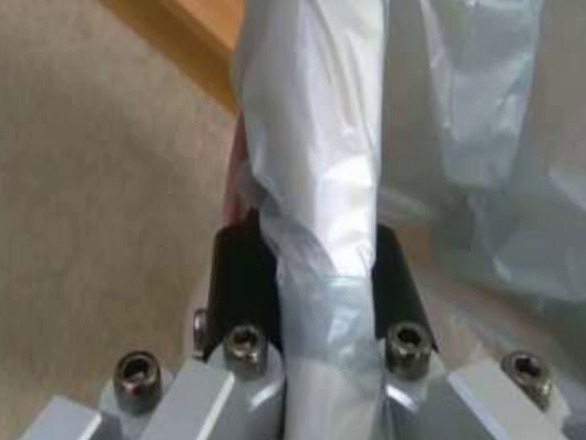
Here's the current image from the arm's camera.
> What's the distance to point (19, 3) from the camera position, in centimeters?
39.8 cm
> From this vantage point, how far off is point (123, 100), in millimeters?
437 mm
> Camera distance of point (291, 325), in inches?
4.1 in
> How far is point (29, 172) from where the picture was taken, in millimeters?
376 mm
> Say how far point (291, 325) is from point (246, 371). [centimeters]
1.2 cm
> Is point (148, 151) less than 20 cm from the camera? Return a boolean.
false
